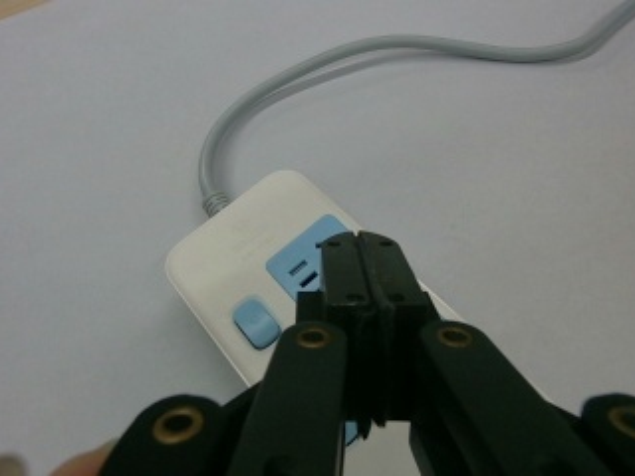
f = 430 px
Say the depth of the strip seen at 229,260. Answer in a sentence.
The camera is separated from the strip seen at 229,260 by 0.170m.
What's the camera depth reading for the blue switch seen at 254,320? Answer in a sentence.
In camera coordinates, the blue switch seen at 254,320 has a depth of 0.156m.
Measure how far the strip seen at 229,260 and the blue switch seen at 254,320 are from each other. Answer in a sentence.
The strip seen at 229,260 and the blue switch seen at 254,320 sit about 0.028m from each other.
Find the distance between the spot at 340,173 and the camera. Answer in a sentence.
In camera coordinates, the spot at 340,173 has a depth of 0.219m.
